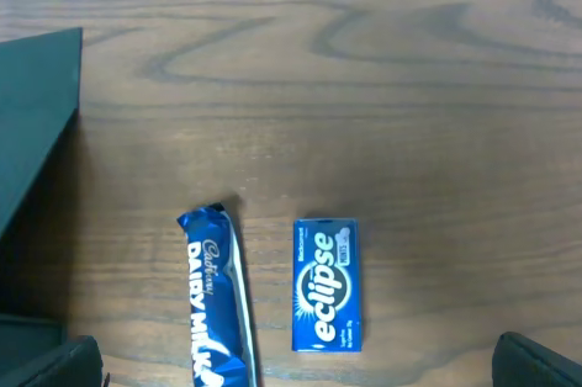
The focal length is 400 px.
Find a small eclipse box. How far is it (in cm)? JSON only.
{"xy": [328, 286], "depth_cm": 23.1}
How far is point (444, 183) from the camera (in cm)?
26.5
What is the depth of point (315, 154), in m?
0.281
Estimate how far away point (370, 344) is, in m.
0.241
